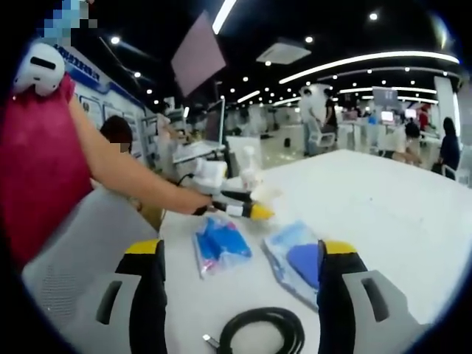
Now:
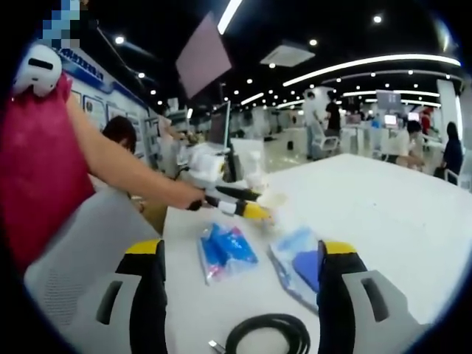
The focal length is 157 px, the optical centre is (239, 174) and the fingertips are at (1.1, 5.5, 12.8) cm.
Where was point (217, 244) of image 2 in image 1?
[211, 238]
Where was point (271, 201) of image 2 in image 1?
[265, 196]
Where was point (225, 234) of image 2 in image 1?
[220, 228]
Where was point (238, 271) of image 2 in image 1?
[232, 265]
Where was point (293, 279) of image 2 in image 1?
[287, 272]
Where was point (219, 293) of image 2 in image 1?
[213, 287]
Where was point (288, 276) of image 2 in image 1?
[282, 270]
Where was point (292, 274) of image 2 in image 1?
[286, 268]
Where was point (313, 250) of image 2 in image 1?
[308, 244]
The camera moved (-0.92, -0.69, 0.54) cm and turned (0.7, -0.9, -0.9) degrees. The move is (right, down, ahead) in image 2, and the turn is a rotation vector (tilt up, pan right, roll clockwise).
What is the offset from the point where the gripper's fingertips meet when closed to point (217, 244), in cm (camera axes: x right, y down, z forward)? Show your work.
Same point in image 1: (211, 238)
Lens distortion: small
With the camera's turn undone = (211, 238) rotated by (-0.7, 0.9, 0.9) degrees = (212, 240)
Parallax in x = 212 − 217 = -5 px, too small to triangulate
Estimated depth ≈ 29.4 cm
Right of the camera ≈ -4.4 cm
Down from the camera ≈ 14.3 cm
From the fingertips = (right, down, depth) − fingertips = (-4.4, 14.3, 29.4) − (1.1, 5.5, 12.8) = (-5.5, 8.8, 16.6) cm
Between the fingers? no
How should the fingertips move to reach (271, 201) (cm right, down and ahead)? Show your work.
Same point in image 1: (265, 196)
Lens distortion: small
With the camera's turn undone = (265, 196) rotated by (-0.7, 0.9, 0.9) degrees = (267, 198)
Parallax in x = 267 − 271 = -4 px, too small to triangulate
Estimated depth ≈ 34.9 cm
Right of the camera ≈ 7.4 cm
Down from the camera ≈ 6.3 cm
From the fingertips = (right, down, depth) − fingertips = (7.4, 6.3, 34.9) − (1.1, 5.5, 12.8) = (6.3, 0.8, 22.1) cm
Between the fingers? no
